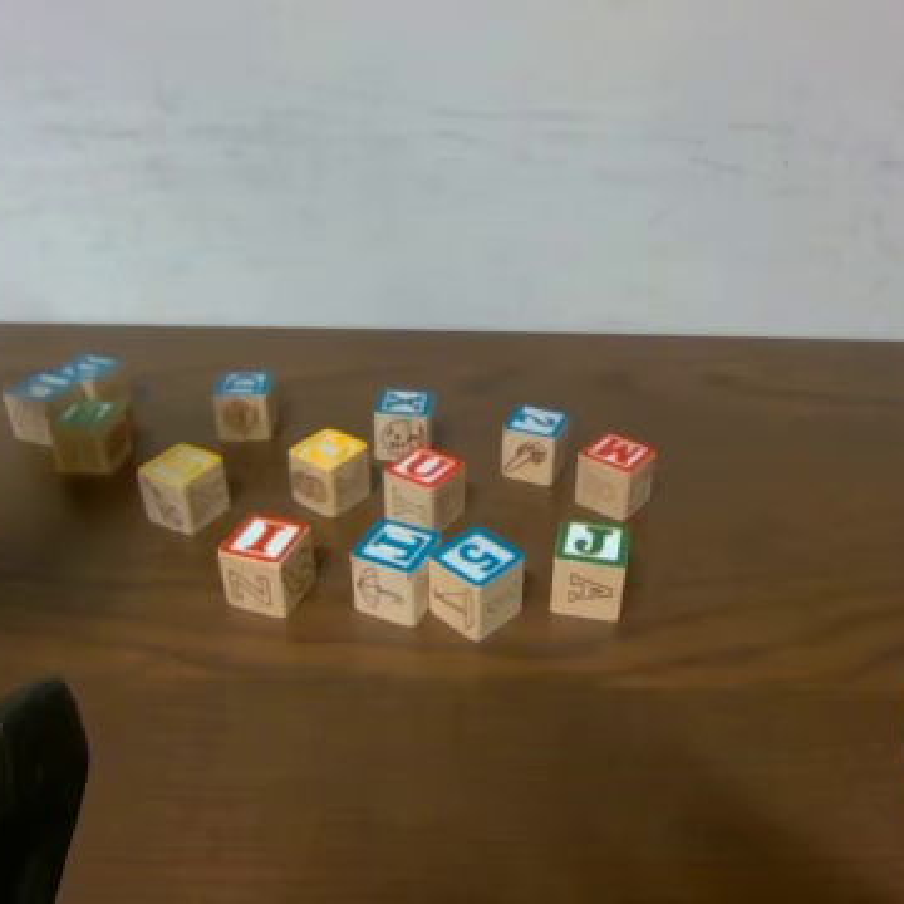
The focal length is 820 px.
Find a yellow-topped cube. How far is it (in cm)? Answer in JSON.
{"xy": [327, 460], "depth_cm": 40.0}
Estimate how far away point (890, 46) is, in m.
0.527
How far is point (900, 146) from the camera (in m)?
0.557
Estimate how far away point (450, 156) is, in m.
0.560
